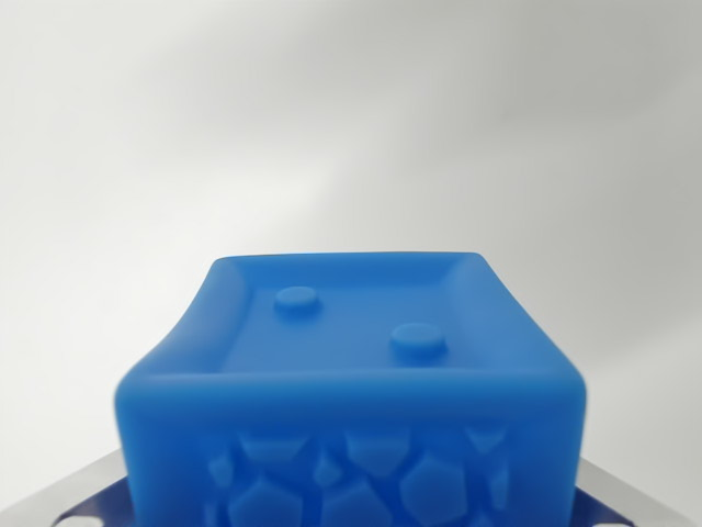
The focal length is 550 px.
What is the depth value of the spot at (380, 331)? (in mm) I'd estimate 84 mm.
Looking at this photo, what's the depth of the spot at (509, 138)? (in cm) 24.2 cm.
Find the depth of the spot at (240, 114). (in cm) That's 24.0 cm.
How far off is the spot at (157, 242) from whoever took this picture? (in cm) Approximately 25.8 cm.
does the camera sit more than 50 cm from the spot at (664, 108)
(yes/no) no
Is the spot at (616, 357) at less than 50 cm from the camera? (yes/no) yes
